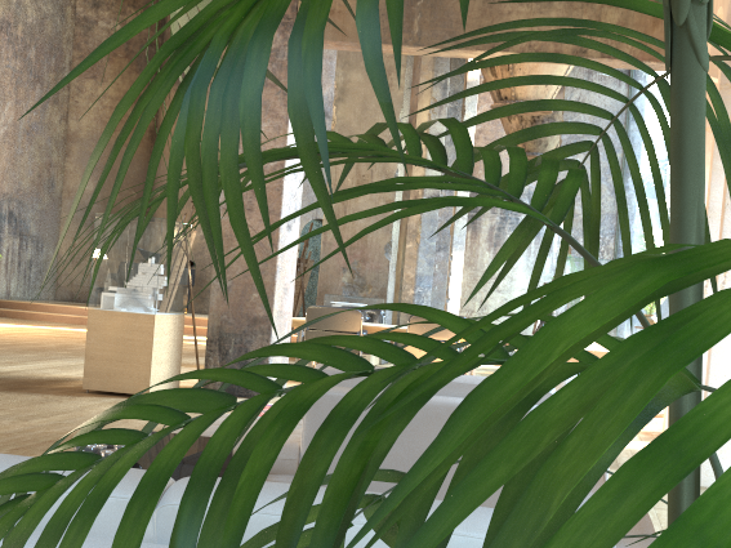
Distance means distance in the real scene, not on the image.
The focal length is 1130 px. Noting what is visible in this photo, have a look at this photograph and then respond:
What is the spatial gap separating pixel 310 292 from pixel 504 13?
50.3ft

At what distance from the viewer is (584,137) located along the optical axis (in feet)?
54.0

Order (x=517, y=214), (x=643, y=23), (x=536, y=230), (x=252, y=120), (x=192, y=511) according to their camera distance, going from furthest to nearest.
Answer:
(x=517, y=214)
(x=643, y=23)
(x=536, y=230)
(x=252, y=120)
(x=192, y=511)

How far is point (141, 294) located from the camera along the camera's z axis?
24439 millimetres

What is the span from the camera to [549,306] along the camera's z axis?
1.39ft

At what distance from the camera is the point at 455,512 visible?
334 mm

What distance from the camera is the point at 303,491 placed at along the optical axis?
1.57 ft

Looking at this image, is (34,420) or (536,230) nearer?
(536,230)

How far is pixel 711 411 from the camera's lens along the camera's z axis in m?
0.32

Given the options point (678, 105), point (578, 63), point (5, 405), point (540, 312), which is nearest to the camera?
point (540, 312)

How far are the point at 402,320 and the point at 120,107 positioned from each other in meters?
16.0

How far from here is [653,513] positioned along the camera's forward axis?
5.93 metres

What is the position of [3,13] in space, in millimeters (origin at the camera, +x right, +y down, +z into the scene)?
(-6872, -4940, 22708)

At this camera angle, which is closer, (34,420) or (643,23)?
(34,420)

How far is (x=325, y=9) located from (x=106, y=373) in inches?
376

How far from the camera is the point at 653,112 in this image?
44833mm

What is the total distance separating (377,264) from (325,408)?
12.5m

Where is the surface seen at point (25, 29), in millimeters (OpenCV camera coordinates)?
(-6718, -4834, 23573)

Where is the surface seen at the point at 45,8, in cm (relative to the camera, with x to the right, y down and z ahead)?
(-652, -542, 2436)

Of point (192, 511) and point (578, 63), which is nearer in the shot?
point (192, 511)

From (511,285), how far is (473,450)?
23.3 meters

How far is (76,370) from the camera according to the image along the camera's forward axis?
39.6ft

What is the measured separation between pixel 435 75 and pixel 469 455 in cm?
1634
